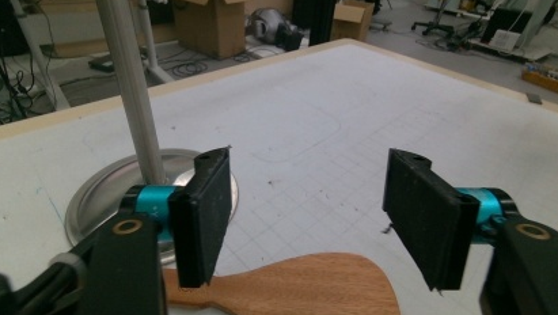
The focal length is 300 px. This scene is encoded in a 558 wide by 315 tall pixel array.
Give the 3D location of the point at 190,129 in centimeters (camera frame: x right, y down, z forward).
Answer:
(-11.2, -3.5, 37.4)

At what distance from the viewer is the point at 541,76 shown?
2386 mm

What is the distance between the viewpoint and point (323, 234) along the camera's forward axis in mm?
258

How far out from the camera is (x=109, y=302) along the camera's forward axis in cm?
4.8

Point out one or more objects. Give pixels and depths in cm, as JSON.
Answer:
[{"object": "spatula", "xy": [298, 285], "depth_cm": 21.3}]

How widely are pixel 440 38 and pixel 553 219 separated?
3.754 meters

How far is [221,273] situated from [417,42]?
142.10 inches

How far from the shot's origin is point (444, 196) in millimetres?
72

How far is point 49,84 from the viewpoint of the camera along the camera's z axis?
159.9 cm

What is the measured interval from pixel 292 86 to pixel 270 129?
14.4cm

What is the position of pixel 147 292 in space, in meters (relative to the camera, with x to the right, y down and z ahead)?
(-0.022, 0.023, 0.050)

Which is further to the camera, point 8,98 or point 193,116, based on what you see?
point 8,98

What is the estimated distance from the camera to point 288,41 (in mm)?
2464

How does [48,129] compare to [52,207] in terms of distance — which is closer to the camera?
[52,207]

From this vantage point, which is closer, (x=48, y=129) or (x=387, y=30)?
(x=48, y=129)

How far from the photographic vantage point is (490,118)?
0.456 m

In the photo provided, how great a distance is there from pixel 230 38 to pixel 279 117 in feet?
6.990

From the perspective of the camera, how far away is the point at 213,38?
2.258 m
